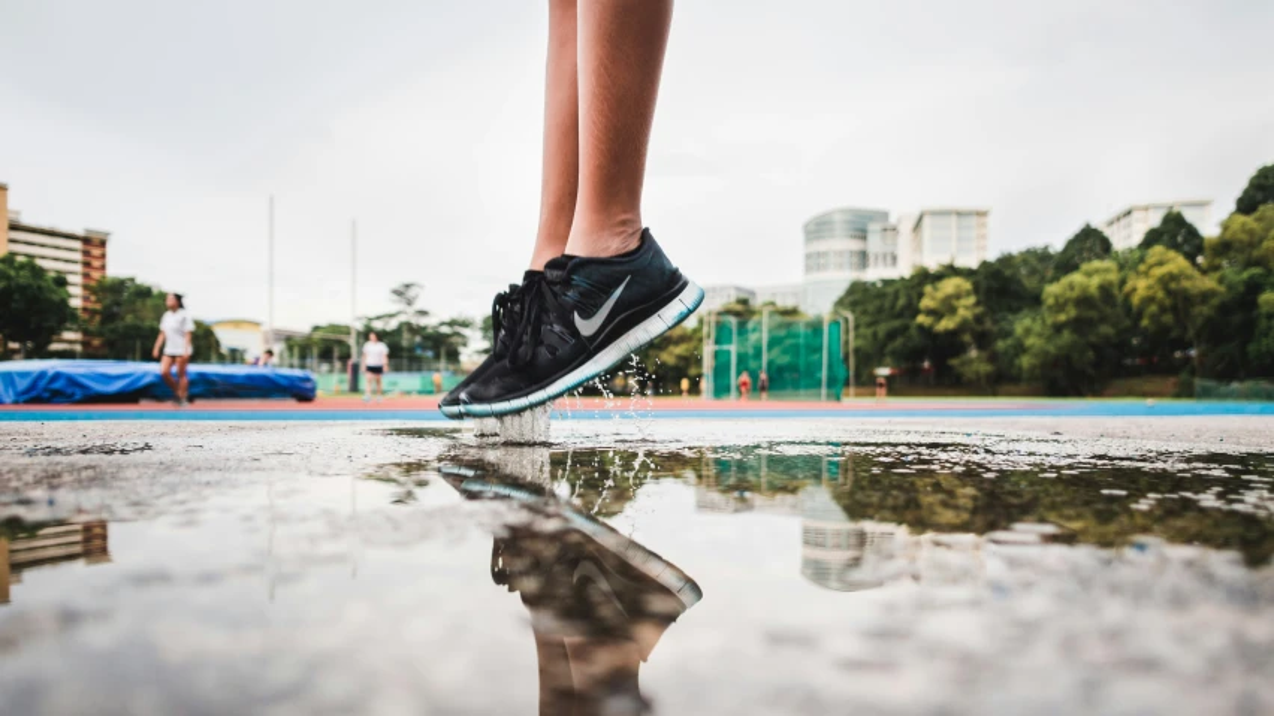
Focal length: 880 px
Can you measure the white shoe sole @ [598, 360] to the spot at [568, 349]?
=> approx. 3.0 cm
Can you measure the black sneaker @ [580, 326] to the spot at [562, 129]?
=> approx. 25.9 cm
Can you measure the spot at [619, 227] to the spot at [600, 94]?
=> approx. 12.4 cm
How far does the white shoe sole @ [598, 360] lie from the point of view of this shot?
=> approx. 83.4 cm
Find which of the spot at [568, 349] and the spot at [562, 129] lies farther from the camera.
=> the spot at [562, 129]
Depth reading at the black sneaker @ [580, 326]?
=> approx. 82.9 cm
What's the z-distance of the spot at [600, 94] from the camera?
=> approx. 79.2 cm
